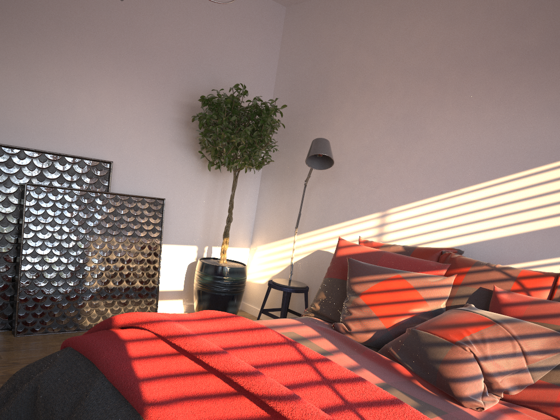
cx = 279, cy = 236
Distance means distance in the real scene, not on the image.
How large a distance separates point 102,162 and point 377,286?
223 centimetres

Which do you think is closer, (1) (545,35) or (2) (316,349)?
(2) (316,349)

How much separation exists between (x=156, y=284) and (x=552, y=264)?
2.77 meters

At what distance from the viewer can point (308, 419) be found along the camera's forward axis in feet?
4.26

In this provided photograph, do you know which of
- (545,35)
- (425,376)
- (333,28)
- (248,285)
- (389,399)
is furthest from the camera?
(248,285)

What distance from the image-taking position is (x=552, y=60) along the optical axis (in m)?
2.76

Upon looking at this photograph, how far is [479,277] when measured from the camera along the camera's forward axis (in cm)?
266

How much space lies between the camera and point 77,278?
346cm

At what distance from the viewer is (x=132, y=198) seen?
3.70 meters

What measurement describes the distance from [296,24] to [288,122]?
88 cm

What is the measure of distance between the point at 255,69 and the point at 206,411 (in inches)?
141

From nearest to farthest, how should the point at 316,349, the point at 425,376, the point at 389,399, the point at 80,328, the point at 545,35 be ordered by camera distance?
the point at 389,399
the point at 425,376
the point at 316,349
the point at 545,35
the point at 80,328

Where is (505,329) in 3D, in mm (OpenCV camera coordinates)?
(943, 388, 2024)

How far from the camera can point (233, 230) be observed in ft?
15.0

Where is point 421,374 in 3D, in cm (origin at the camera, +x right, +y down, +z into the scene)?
(60, 58, 204)

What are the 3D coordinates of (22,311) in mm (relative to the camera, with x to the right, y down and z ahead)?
(-1715, 502, 3227)

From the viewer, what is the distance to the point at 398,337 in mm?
2300

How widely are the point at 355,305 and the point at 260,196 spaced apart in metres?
2.28

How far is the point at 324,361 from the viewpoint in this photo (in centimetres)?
176

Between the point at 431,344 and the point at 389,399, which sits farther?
the point at 431,344

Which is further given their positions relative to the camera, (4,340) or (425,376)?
(4,340)

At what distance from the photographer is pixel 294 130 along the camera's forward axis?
4356 millimetres

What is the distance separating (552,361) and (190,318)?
5.10 feet
